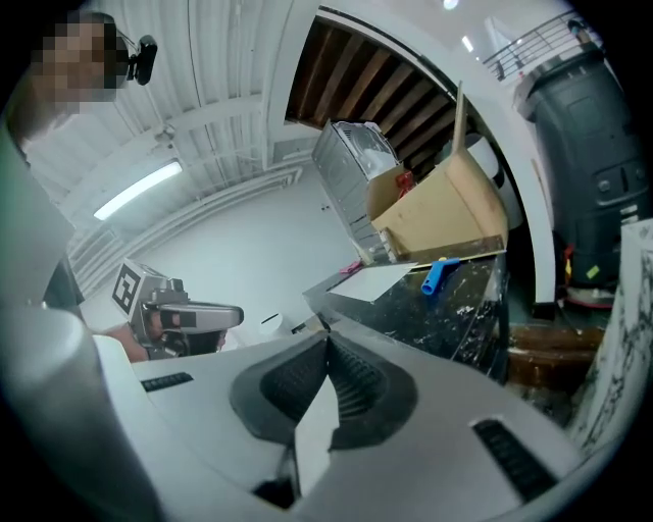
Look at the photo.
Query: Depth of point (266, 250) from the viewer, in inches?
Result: 98.5
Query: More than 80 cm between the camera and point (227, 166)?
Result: Yes
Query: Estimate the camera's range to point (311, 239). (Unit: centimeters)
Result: 282.2
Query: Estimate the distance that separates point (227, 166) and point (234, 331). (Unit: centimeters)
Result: 258.0
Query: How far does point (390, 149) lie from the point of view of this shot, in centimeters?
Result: 115.7
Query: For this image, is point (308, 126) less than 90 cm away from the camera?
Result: No
